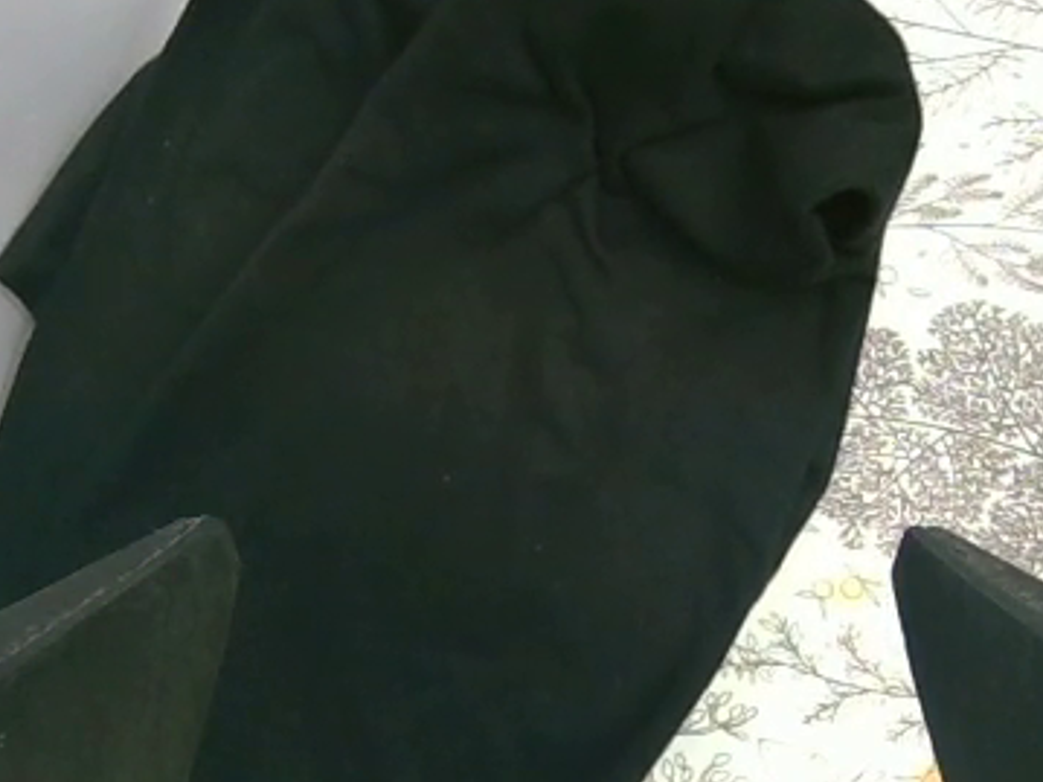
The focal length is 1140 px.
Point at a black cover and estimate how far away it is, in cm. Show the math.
Pixel: (495, 353)
Edges: (94, 135), (744, 610)
Span in pixels = sqrt((744 - 94)**2 + (610 - 135)**2) = 805 px
Physical span ~ 26.0 cm
Distance from the camera = focal length * physical span / span in pixels = 1140 * 26.0 / 805 = 36.8 cm
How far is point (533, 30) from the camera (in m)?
0.314
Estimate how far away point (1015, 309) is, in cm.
34.5
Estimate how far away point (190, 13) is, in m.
0.355
